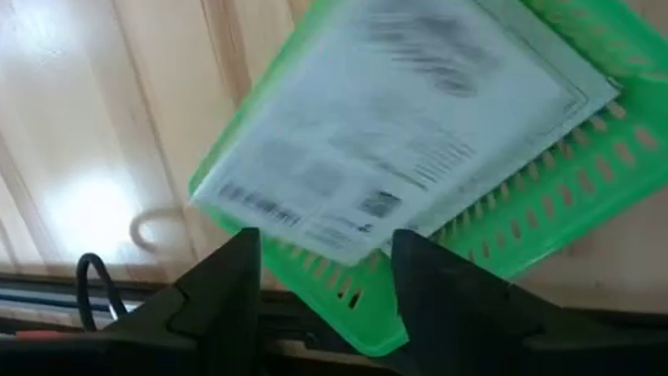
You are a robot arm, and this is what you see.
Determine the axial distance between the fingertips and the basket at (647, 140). 3.7 cm or so.
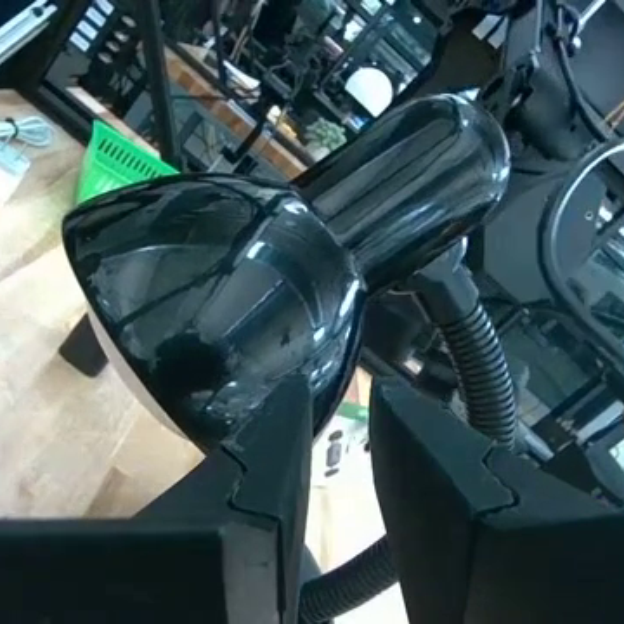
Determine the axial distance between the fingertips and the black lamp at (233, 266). 8.7 cm or so.
